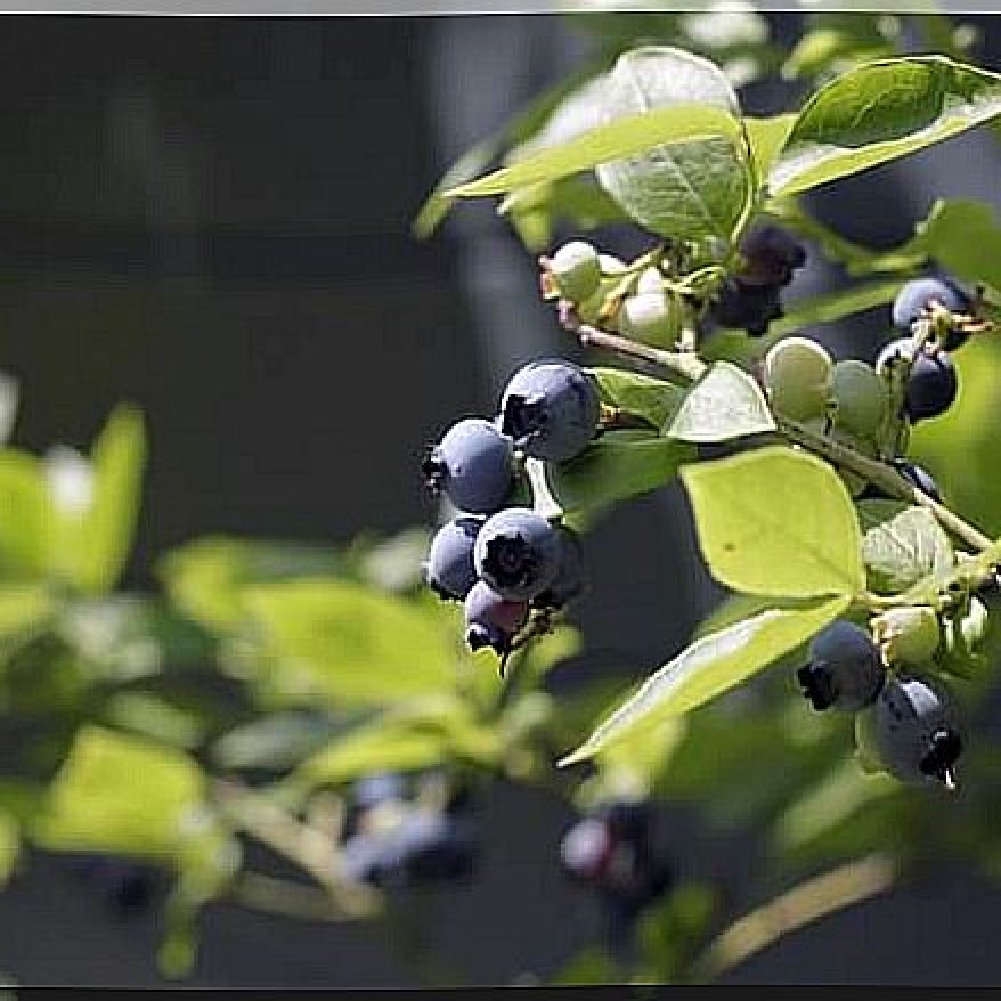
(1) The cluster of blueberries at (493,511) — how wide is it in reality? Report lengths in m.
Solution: 0.020
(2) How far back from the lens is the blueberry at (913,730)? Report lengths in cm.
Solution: 42.2
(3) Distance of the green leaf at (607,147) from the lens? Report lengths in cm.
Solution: 43.2
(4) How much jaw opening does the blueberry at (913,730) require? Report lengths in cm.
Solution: 1.3
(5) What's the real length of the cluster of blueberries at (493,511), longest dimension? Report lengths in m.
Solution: 0.038
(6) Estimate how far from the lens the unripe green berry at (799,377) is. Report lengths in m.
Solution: 0.445
